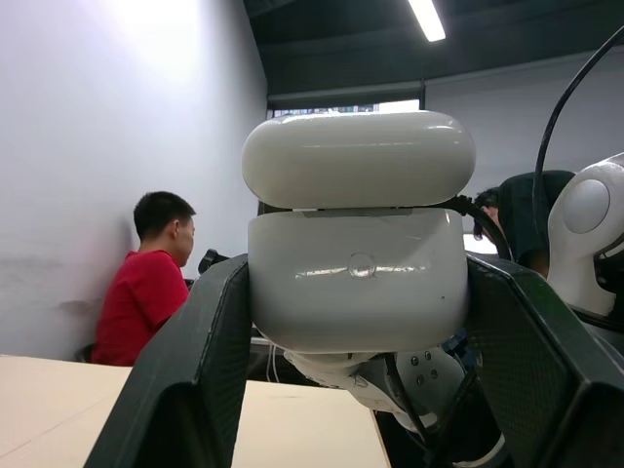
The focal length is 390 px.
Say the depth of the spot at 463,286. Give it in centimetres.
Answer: Approximately 9 cm.
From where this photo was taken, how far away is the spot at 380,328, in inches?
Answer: Depth: 3 in.
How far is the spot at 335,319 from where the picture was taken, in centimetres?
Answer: Looks like 9 cm.
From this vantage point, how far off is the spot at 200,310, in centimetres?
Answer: It's about 7 cm away.
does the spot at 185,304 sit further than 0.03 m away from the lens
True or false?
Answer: true
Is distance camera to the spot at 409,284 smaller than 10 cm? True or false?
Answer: true
